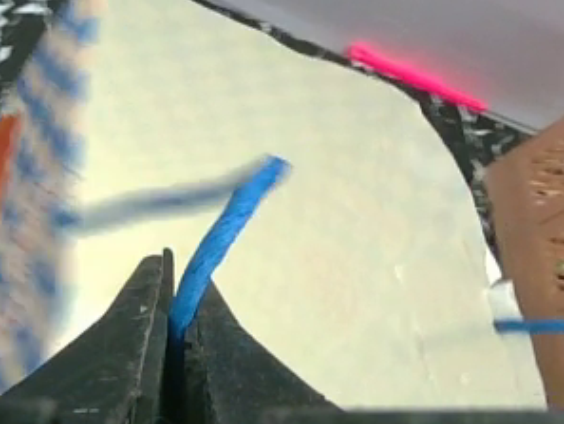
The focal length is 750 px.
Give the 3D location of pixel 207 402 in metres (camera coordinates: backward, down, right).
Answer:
(-0.081, 0.021, -0.008)

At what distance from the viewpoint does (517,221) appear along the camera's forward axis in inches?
27.78

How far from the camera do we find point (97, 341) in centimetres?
10.0

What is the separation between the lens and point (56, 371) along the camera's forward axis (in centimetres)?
8.9

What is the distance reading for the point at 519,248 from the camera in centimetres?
69.8

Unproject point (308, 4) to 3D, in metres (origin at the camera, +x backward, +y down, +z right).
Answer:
(-0.708, -0.196, 0.024)

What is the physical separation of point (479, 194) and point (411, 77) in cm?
13.5

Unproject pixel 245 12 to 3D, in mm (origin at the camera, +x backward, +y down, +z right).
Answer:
(-705, -190, -35)

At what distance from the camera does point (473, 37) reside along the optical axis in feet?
2.41

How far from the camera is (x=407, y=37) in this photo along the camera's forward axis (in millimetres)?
737

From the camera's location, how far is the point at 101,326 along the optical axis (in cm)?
10.6

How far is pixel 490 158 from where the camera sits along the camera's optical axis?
77.0 centimetres

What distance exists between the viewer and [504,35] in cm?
73.3
